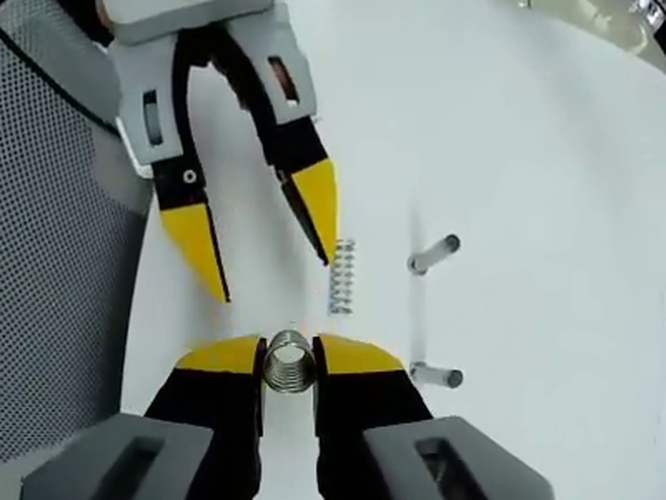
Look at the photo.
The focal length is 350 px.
**Question:** Compute the depth of the point at (87,254) in camera coordinates. Measure in inches.
**Answer:** By my estimate, the point at (87,254) is 8.3in from the camera.

**Question:** Which of the point at (531,52) and the point at (392,179) is at the front, depth-wise?
**Answer:** Of the point at (531,52) and the point at (392,179), the one in front from the camera's view is the point at (392,179).

**Question:** Which one is deeper in the image, the point at (388,242) or the point at (383,442)?
**Answer:** Of the point at (383,442) and the point at (388,242), the camera is farther from the point at (388,242).

**Question:** which one is more distant the point at (125,300) or the point at (558,70)
**Answer:** Ranking the point at (125,300) and the point at (558,70) by depth, the farther comes out as the point at (558,70).

